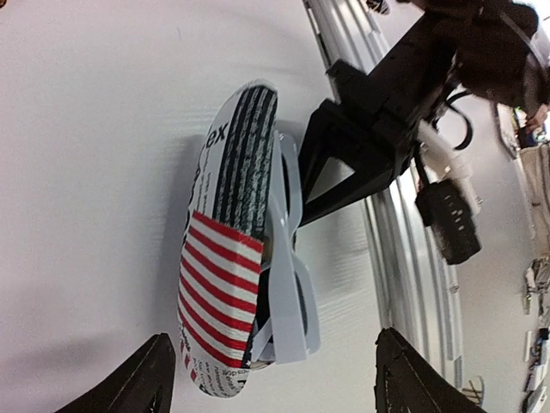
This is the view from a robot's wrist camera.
Input: Is the separation between point [428, 387] and the camera under 10 centimetres?
A) No
B) Yes
Output: B)
Input: Would you say point [234, 129] or point [90, 51] is farther from the camera?
A) point [234, 129]
B) point [90, 51]
Output: B)
Input: Tell me how far into the scene point [426, 207] sits, measured from the camera.
A) 29.7 centimetres
B) 16.9 centimetres
C) 52.3 centimetres
D) 9.6 centimetres
Output: B)
Input: Can you tell me which is farther away, point [504, 95] or point [164, 132]?
A) point [164, 132]
B) point [504, 95]
Output: A)
Input: What's the distance from my viewpoint to point [94, 152]?
A) 28.3 centimetres
B) 48.1 centimetres
C) 9.7 centimetres
D) 16.6 centimetres
Output: D)
Input: Point [90, 51] and point [504, 95]: distance?
A) 14.3 centimetres
B) 29.0 centimetres
Output: B)
